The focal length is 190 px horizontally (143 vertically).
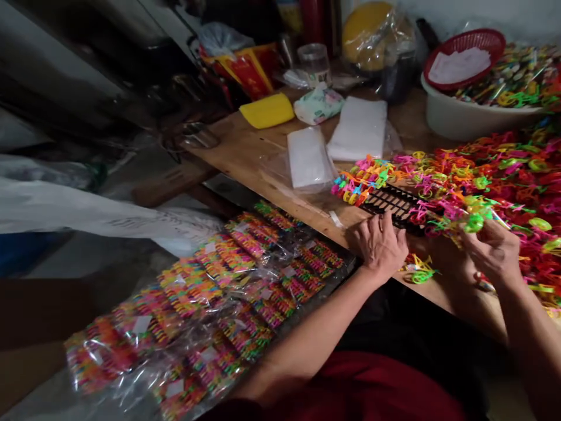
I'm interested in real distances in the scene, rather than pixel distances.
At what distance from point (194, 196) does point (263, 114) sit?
448 mm

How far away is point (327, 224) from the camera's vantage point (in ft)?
1.35

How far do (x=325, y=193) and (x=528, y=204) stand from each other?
41.8cm

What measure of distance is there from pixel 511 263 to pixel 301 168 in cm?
49.2

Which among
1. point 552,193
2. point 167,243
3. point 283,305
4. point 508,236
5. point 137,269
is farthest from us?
point 137,269

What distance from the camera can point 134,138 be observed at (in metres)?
1.99

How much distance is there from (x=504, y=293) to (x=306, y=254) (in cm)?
72.8

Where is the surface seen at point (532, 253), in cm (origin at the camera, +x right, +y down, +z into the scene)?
(40.3, 9.6, 19.2)

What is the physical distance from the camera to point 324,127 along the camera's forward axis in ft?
1.87

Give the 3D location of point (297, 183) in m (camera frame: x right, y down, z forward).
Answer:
(0.045, -0.090, 0.496)

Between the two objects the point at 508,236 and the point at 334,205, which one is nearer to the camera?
the point at 508,236

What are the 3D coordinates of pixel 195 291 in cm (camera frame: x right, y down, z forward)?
(-27.9, 38.1, 80.4)

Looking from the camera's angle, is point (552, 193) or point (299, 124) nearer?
point (552, 193)

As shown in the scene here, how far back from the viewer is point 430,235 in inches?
11.42

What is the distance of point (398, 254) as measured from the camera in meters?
0.27

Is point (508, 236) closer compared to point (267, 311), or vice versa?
point (508, 236)

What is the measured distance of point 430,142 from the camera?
1.365ft

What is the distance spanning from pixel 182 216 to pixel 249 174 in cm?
34.1

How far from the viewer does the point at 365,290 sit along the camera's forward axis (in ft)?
0.90

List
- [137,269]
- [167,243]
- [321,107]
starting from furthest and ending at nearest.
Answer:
[137,269] → [167,243] → [321,107]

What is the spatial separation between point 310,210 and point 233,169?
29.7 cm

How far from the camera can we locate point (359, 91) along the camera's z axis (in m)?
0.61

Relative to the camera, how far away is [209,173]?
0.76m
